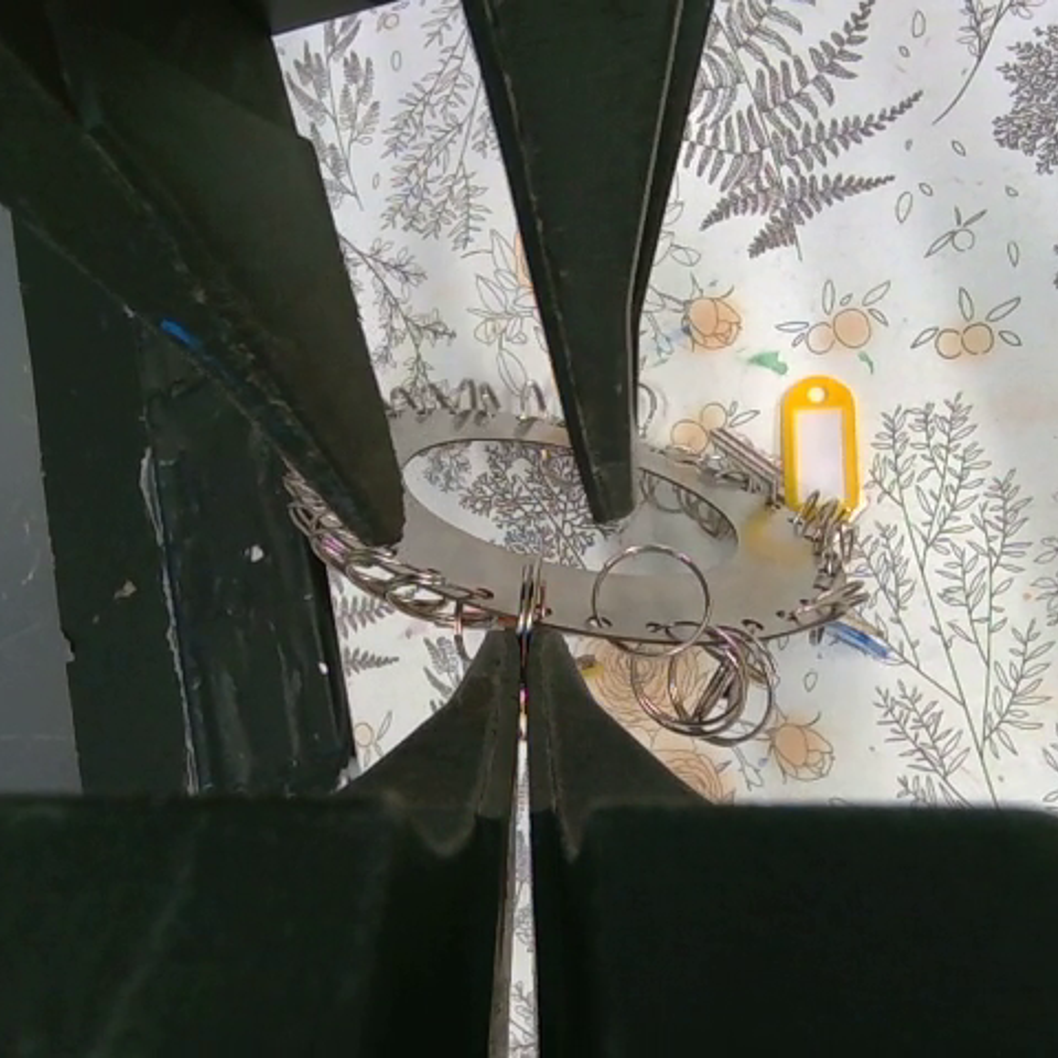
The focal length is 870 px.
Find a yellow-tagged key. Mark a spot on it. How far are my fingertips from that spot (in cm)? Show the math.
Where the fingertips would meet: at (526, 650), depth ≈ 14.9 cm
Yellow-tagged key: at (821, 408), depth ≈ 27.4 cm
Ahead = object depth − fingertip depth = 27.4 − 14.9 = 12.5 cm
Right of the fingertips ≈ 9.2 cm
Down from the fingertips ≈ -6.0 cm
Distance = √(ahead² + right² + down²) = √(12.5² + 9.2² + (-6.0)²) = 16.6 cm
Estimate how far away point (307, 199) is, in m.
0.119
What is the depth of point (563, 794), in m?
0.078
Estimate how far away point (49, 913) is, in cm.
3.1
